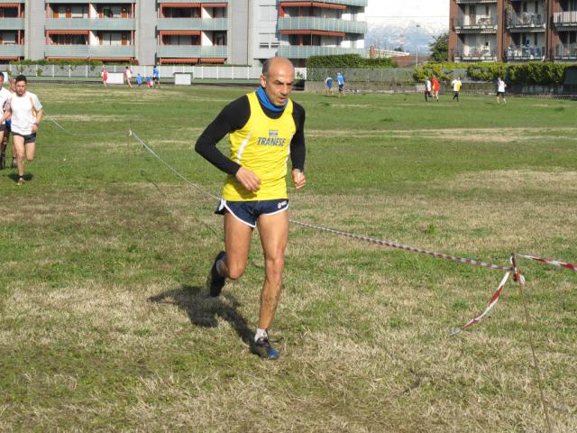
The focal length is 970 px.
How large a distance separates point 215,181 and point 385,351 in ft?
39.0

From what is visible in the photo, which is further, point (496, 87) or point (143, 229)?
point (496, 87)

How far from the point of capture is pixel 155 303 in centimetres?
841

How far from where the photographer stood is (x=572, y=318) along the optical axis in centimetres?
791

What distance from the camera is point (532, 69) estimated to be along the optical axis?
75000 millimetres

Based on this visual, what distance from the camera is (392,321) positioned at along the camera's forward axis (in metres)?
7.80

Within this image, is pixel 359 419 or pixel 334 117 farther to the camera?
pixel 334 117

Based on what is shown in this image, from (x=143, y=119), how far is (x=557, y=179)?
21.8 meters

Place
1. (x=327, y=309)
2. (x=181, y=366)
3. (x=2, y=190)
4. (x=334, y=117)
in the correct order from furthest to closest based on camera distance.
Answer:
(x=334, y=117) > (x=2, y=190) > (x=327, y=309) > (x=181, y=366)

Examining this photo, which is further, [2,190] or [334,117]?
[334,117]

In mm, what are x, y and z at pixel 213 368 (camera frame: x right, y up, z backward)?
(-511, -1031, -6598)

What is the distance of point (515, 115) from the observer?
44969 millimetres

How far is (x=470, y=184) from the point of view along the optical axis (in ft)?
59.6

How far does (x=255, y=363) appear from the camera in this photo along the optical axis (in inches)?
264

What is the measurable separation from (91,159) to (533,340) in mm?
16604

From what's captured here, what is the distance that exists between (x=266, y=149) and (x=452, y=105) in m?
49.6

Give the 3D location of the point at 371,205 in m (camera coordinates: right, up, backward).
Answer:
(1.30, 0.18, -15.16)

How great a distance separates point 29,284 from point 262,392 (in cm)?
377

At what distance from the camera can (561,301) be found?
8.51 meters

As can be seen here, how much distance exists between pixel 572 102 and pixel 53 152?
144ft

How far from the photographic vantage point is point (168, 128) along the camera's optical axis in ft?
107

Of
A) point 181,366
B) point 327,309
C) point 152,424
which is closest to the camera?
point 152,424

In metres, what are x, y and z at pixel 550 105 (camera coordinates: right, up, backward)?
(14.62, 6.17, -54.28)
